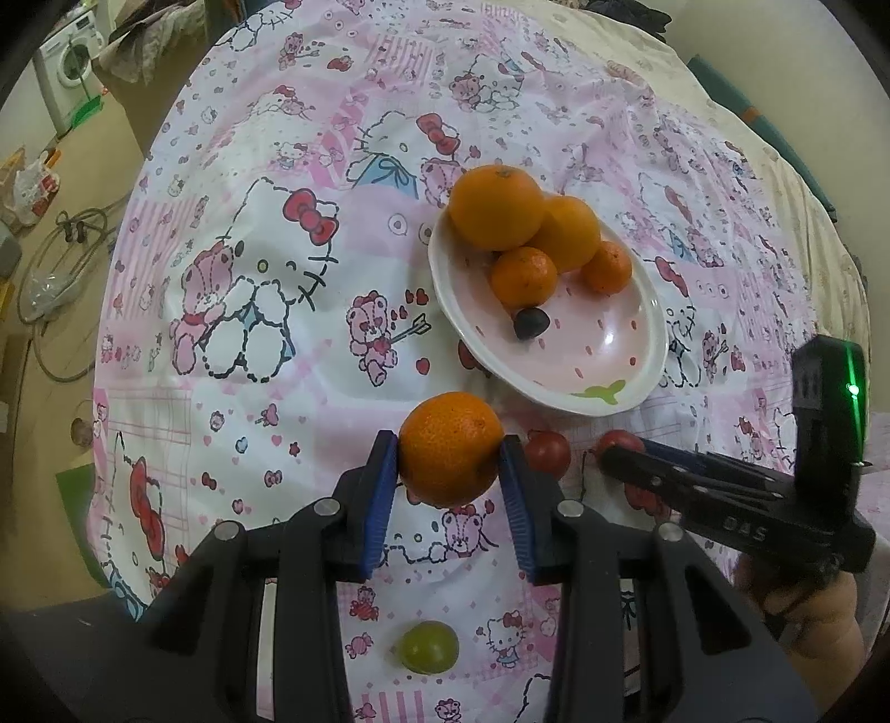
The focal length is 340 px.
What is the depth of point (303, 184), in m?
0.20
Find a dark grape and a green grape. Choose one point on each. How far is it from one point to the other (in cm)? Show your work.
Dark grape: pixel (530, 323), depth: about 21.4 cm
Green grape: pixel (428, 647), depth: about 12.2 cm
Gap in the image plane: about 17.4 cm
Depth gap = 21.4 - 12.2 = 9.2 cm
Distance = sqrt(gap in the image plane^2 + depth gap^2) = sqrt(17.4^2 + 9.2^2) = 19.7 cm
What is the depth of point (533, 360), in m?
0.22
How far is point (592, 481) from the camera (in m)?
0.20
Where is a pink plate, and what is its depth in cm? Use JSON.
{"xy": [634, 384], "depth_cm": 21.6}
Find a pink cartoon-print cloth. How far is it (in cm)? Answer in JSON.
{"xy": [267, 266], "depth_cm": 17.8}
